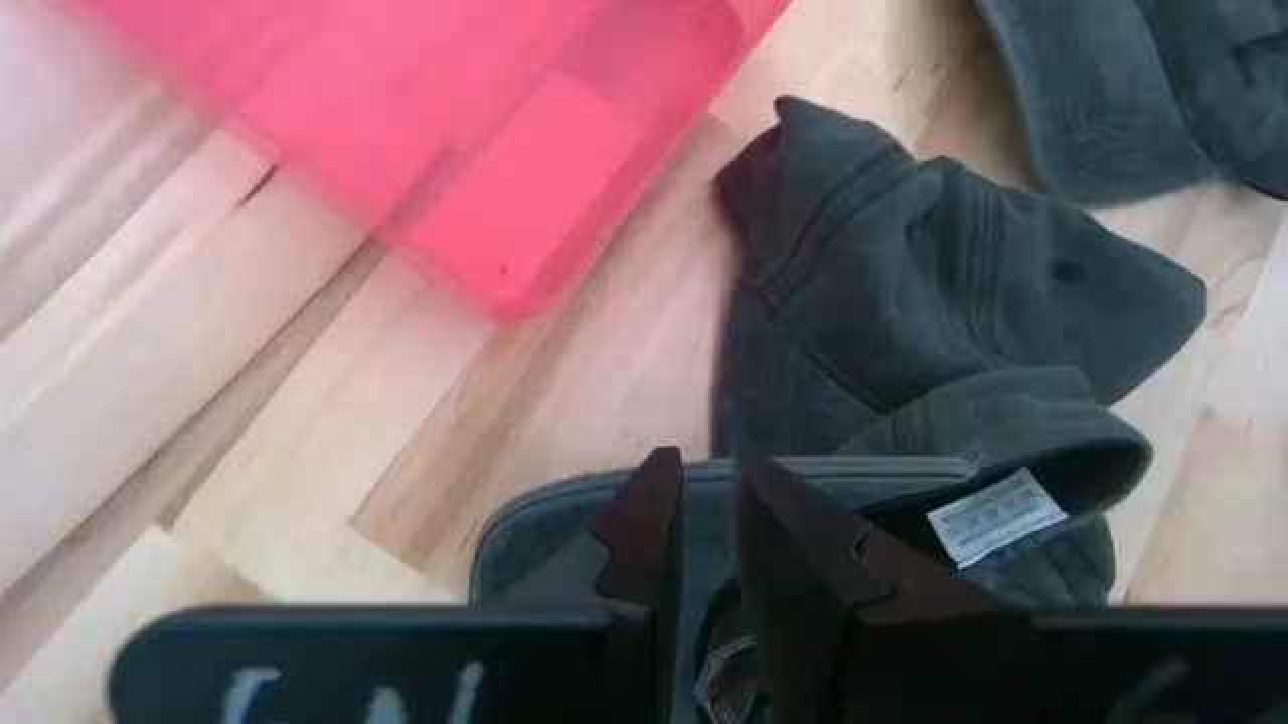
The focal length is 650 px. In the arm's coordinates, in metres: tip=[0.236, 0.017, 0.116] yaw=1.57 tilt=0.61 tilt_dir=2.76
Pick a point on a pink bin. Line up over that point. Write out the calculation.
Pink bin: at (403, 121)
Where the gripper would land: (589, 495)
Error right in the picture: about -0.072 m
Error up in the picture: about 0.133 m
Picture right, in the arm's axes = (cos(yaw), sin(yaw)) = (cos(1.57), sin(1.57)) = (0.001, 1.000)
Picture up, in the arm's axes = (-sin(yaw), cos(yaw)) = (-1.000, 0.001)
Move = error right * picture right + error up * picture up = -0.072 * (0.001, 1.000) + 0.133 * (-1.000, 0.001) = (-0.133, -0.072) m
Goal = tip + move = (0.236, 0.017) + (-0.133, -0.072) = (0.103, -0.055) m
Length of the move = sqrt((-0.133)^2 + (-0.072)^2) = 0.151 m
Lined up already (within 0.02 m)? 0.151 >= 0.02, so no
